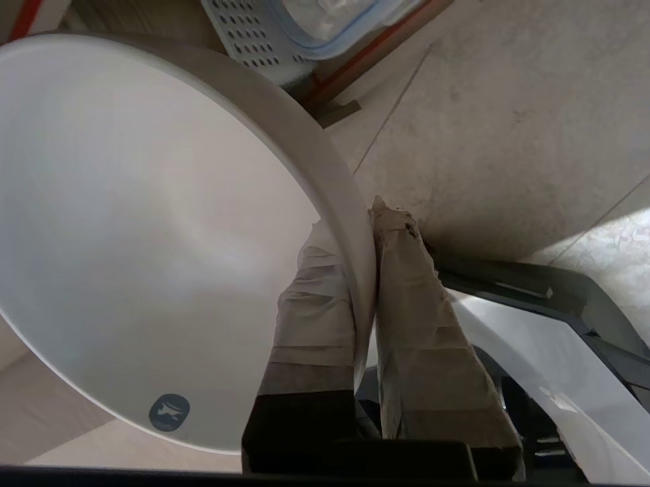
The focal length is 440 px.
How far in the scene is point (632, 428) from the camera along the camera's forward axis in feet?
1.51

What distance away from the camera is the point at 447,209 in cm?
68.1

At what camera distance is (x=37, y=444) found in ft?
2.93

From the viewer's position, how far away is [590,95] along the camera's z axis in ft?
1.76

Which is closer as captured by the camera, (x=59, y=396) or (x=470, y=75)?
(x=470, y=75)

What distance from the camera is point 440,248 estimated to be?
0.71 m

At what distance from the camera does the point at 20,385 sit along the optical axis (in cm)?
90.7

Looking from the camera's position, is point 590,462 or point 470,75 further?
point 470,75

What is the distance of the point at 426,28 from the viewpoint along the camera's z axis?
53.1 cm

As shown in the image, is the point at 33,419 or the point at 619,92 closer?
the point at 619,92

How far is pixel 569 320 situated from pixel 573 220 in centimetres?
21.5

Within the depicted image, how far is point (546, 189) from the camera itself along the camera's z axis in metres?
0.61

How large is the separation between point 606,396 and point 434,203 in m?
0.34

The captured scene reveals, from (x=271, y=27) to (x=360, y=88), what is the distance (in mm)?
219

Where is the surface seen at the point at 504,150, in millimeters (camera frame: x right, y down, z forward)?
(253, -131, 609)

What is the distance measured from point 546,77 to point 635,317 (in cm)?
37.7

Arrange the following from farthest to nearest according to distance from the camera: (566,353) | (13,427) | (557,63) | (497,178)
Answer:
1. (13,427)
2. (497,178)
3. (557,63)
4. (566,353)

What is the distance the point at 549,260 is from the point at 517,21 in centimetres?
33.7

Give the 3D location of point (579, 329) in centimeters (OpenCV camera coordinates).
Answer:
(26.8, 9.1, 45.4)

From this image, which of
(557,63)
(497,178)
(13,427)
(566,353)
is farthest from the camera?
(13,427)

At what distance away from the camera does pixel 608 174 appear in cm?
56.7

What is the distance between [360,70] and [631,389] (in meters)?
0.48

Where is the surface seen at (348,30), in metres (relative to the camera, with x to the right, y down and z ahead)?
(0.019, -0.173, 0.350)
